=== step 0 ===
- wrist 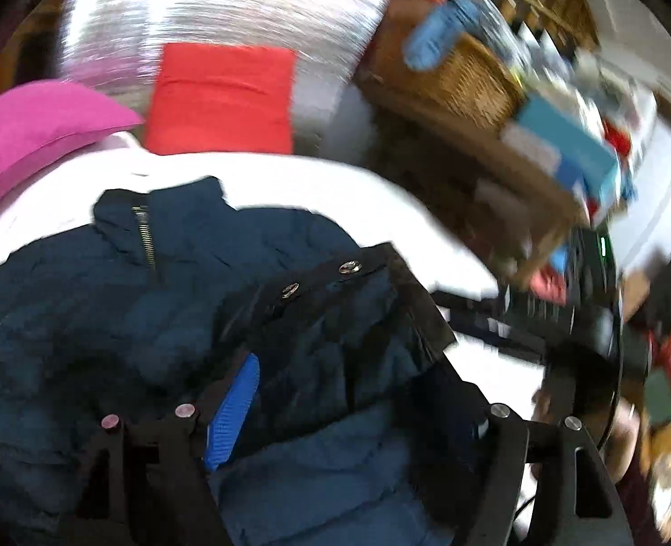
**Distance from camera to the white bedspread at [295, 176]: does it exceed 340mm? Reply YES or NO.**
YES

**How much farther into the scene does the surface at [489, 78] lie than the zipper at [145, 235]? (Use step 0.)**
239mm

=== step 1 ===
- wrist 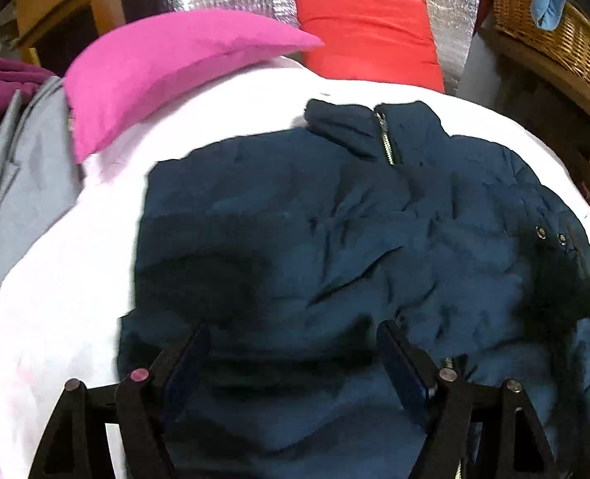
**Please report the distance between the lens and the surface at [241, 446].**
115mm

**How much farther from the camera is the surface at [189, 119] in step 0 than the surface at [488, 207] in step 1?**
351mm

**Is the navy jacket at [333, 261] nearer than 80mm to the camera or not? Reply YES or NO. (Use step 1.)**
NO

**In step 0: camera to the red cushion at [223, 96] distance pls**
550mm

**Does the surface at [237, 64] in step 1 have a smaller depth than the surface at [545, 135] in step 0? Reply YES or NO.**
YES

